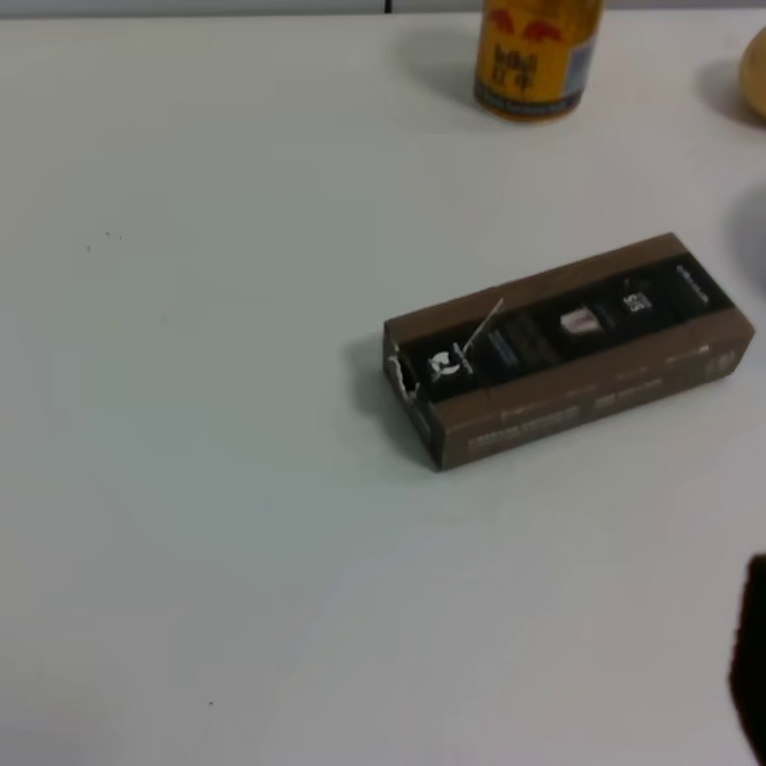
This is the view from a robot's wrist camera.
Operator: The brown box width in cm?
Robot: Maybe 7.0 cm.
Operator: please estimate depth for the brown box
Answer in cm.
Robot: Depth: 41.6 cm.
Operator: Sanity check: how long is the brown box really in cm?
Robot: That's around 15.3 cm.
